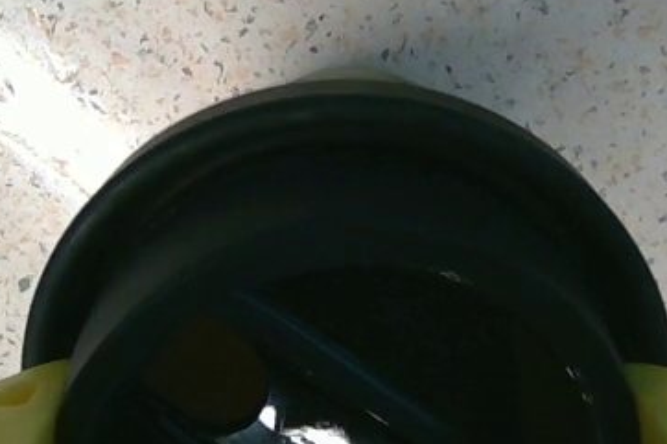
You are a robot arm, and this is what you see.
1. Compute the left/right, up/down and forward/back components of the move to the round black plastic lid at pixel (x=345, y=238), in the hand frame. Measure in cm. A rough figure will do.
left by 0, up by 3, back by 1
